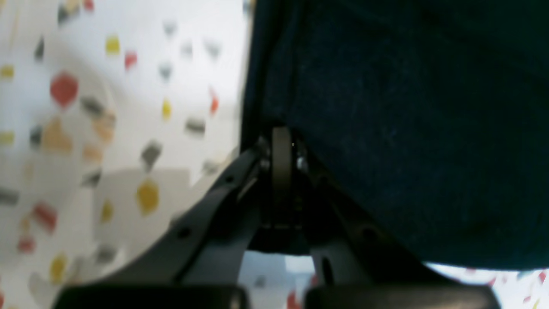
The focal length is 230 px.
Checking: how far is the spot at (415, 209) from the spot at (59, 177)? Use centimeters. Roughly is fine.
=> 18cm
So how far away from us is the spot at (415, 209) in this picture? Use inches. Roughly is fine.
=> 5in
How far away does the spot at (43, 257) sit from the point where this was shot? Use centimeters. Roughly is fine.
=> 11cm
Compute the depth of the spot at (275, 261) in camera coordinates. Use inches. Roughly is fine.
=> 5in
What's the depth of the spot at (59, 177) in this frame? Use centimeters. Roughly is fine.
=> 11cm
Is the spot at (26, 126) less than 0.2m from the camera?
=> yes
